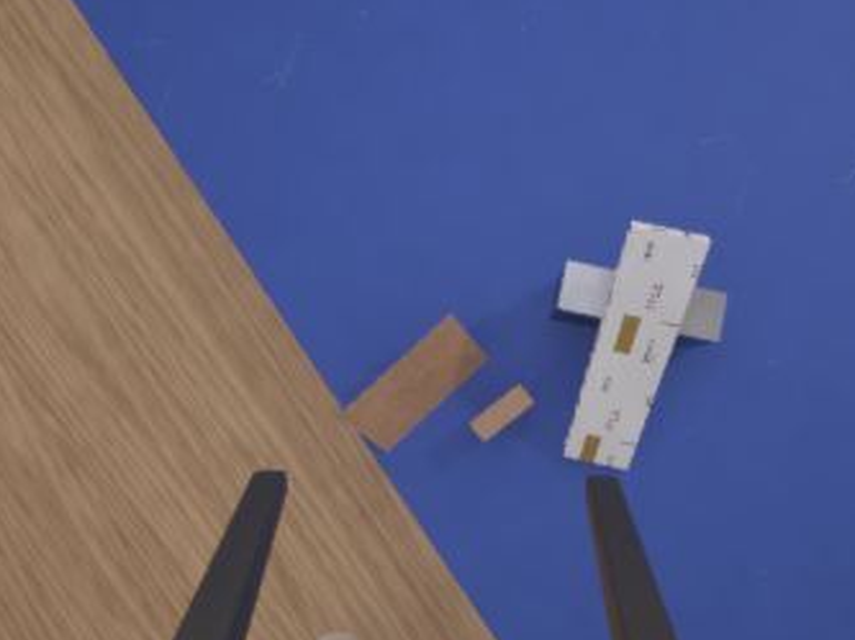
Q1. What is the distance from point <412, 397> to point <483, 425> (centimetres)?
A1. 6

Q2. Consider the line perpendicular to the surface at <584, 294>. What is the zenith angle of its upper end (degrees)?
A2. 0

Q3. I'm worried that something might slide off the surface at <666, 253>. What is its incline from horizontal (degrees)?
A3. 36

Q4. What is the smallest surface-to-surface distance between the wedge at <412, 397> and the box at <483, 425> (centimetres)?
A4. 3

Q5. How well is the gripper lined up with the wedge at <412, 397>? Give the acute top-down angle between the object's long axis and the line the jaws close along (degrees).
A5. 44

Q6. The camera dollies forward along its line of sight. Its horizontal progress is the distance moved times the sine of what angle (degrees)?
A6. 8

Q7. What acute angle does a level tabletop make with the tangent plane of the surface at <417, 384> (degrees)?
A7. 55

